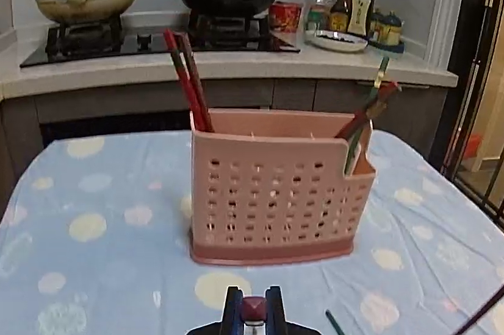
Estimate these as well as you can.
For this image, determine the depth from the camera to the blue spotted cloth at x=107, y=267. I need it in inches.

It's 14.3 inches away.

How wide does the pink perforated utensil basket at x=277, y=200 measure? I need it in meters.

roughly 0.180 meters

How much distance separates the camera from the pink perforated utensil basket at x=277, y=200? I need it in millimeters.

352 millimeters or so.

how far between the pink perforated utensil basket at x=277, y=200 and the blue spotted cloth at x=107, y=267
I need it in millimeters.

The distance is about 187 millimeters.

